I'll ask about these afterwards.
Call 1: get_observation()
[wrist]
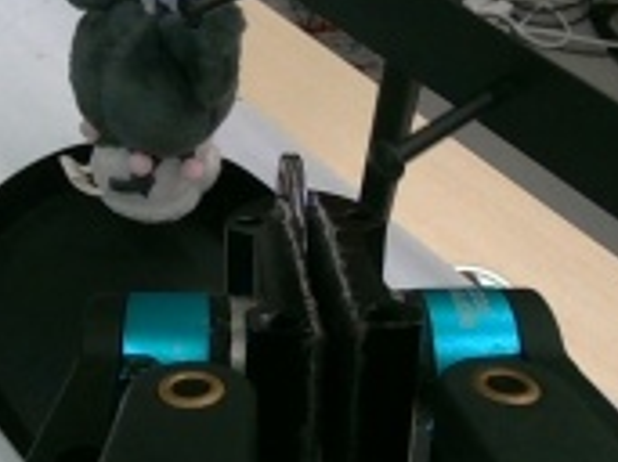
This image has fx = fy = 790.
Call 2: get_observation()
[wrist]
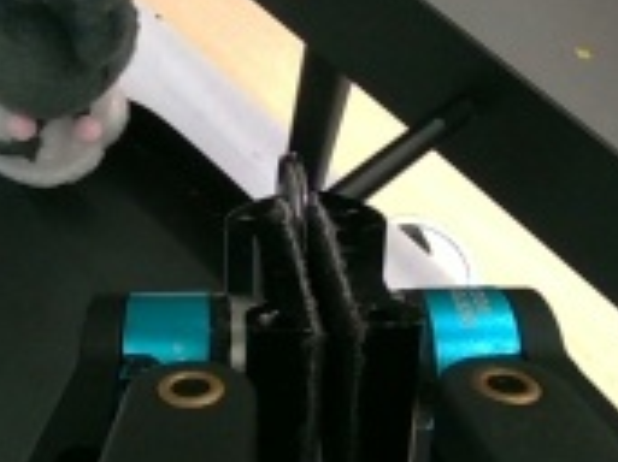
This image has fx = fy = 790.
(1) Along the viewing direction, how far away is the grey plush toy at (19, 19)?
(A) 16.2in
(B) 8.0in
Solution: B
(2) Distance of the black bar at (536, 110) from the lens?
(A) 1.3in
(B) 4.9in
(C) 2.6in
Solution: B
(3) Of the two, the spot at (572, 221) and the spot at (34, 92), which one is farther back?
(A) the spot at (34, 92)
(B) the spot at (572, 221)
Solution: A
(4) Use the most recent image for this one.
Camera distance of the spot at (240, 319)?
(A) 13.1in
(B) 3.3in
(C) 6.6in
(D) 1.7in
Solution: B
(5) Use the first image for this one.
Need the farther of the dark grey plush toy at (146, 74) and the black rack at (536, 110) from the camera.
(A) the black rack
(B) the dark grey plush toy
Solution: B
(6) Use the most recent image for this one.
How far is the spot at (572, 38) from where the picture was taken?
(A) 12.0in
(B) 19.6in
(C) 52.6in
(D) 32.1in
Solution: C
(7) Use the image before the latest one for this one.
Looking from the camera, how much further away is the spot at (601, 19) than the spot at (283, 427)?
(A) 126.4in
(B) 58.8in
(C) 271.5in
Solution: B
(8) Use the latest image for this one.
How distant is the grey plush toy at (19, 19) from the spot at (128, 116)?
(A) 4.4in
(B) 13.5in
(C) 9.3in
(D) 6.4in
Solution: A
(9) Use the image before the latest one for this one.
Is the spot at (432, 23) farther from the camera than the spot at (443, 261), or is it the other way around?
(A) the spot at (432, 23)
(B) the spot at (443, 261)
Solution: B
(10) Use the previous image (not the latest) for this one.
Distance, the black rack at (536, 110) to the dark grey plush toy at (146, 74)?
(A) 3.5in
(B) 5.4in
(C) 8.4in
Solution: B
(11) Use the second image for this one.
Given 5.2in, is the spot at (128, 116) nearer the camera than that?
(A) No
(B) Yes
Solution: A
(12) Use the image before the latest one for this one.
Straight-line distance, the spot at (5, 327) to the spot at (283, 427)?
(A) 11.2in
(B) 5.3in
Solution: A
